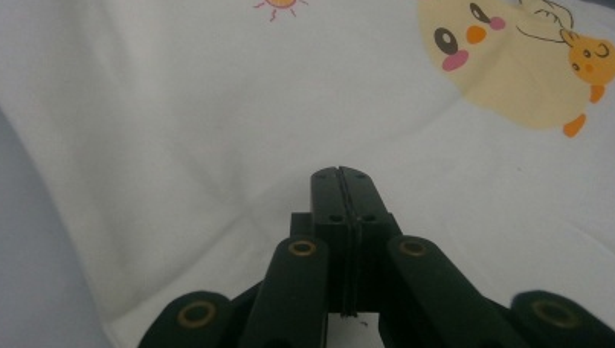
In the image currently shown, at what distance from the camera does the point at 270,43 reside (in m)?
0.14

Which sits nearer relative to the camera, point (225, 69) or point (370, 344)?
point (370, 344)

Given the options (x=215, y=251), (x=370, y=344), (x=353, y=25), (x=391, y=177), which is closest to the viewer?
(x=370, y=344)

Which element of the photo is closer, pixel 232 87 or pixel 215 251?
pixel 215 251

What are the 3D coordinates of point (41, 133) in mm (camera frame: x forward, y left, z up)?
(82, 67, 10)

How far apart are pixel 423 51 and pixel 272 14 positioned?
0.07 metres

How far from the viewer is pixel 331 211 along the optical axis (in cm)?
7.9

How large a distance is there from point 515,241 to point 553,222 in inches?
0.78

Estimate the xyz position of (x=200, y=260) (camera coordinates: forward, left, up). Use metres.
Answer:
(0.098, 0.032, -0.026)

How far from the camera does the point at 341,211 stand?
0.259ft

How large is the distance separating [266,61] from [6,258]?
0.11 metres

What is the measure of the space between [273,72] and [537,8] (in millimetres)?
163

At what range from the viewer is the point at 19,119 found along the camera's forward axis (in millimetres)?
78

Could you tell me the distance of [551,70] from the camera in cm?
16.5

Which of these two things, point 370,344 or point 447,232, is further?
point 447,232

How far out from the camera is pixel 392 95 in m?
0.14

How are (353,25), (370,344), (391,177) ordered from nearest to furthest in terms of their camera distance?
(370,344), (391,177), (353,25)

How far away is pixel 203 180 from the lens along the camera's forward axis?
110 millimetres

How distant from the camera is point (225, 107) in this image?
12.5 centimetres

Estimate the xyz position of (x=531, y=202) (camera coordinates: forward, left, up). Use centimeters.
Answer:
(12.4, -8.4, -1.1)

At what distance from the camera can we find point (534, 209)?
12.2 centimetres

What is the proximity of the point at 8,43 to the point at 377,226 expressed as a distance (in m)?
0.12

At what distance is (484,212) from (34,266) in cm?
14.4
